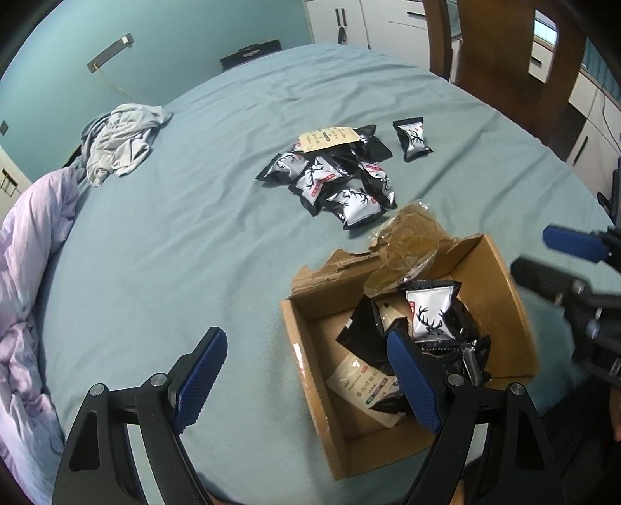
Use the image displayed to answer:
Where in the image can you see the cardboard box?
[516,311]

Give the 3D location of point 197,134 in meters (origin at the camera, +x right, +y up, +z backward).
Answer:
(-0.231, 0.271, -0.410)

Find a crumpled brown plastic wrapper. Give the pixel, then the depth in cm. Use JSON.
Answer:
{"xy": [411, 249], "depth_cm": 15.0}

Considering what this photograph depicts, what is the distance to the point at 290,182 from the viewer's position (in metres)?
0.29

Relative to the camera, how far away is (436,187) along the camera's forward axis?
0.26 m

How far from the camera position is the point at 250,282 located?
24.4cm

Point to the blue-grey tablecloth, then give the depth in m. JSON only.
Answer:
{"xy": [194, 241], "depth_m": 0.281}

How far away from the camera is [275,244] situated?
258mm

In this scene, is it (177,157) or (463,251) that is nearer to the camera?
(463,251)

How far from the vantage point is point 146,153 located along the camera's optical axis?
1.365 ft

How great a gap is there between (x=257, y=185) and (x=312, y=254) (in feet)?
0.44

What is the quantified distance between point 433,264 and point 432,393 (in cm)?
12.8

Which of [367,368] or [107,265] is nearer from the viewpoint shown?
[367,368]

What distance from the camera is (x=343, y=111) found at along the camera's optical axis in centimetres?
35.4

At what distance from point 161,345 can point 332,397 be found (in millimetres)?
197

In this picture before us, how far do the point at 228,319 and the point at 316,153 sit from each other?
215 mm

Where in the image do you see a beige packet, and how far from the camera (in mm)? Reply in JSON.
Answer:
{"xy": [328, 138], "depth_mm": 274}

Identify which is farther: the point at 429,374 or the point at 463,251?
the point at 463,251

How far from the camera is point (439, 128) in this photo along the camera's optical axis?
0.31 m

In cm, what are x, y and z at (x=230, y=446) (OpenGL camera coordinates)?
(-7.4, -17.5, -17.2)

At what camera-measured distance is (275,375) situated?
200mm
